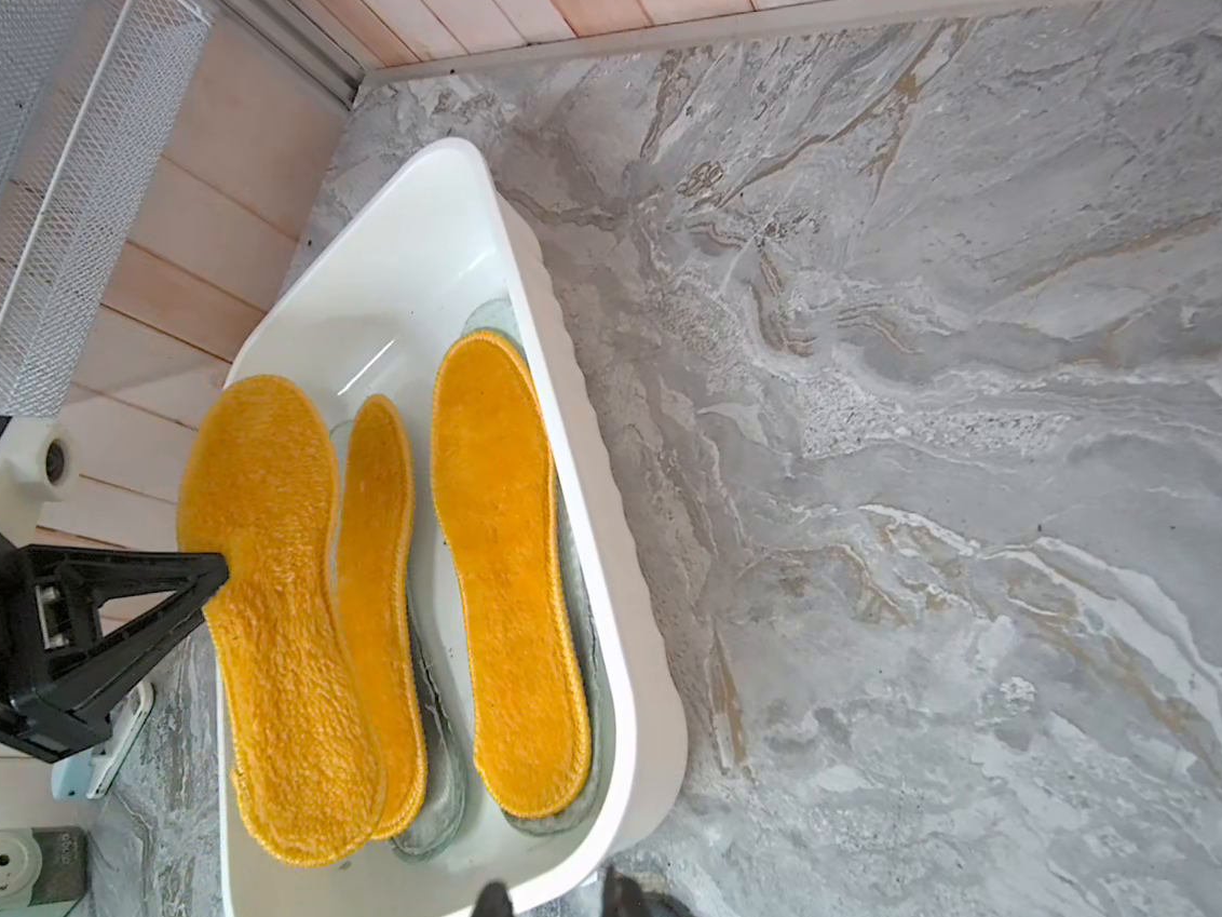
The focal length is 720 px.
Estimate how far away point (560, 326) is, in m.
0.353
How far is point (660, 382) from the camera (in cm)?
34.8
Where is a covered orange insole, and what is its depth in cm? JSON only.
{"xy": [379, 453], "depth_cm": 42.6}
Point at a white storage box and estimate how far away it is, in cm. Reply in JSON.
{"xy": [436, 251], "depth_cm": 43.1}
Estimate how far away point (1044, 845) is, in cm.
21.8
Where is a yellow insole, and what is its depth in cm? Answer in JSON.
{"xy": [493, 467], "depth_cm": 36.5}
